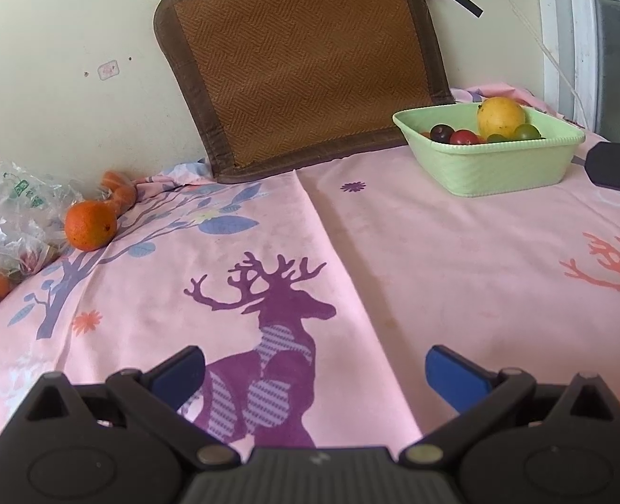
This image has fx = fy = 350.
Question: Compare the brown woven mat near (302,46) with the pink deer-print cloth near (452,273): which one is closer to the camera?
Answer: Pretty sure it's the pink deer-print cloth.

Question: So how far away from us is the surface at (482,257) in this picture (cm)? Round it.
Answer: Somewhere near 22 centimetres.

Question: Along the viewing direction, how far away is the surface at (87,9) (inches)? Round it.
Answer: Estimated at 14 inches.

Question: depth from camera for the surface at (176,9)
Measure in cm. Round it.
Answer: Maybe 38 centimetres.

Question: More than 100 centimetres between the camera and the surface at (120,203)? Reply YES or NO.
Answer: NO

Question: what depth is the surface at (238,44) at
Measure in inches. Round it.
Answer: It's roughly 17 inches from the lens.

